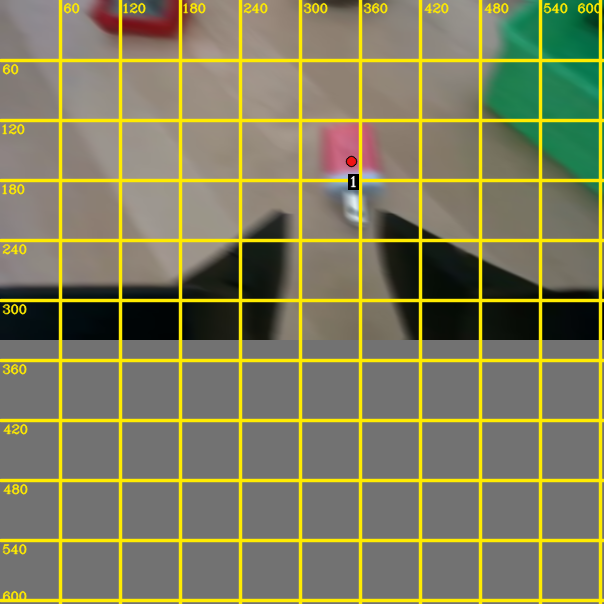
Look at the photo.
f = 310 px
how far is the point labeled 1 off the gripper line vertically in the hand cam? Up by 0.7 centimetres
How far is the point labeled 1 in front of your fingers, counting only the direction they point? 4.7 centimetres
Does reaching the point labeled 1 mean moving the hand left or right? Right
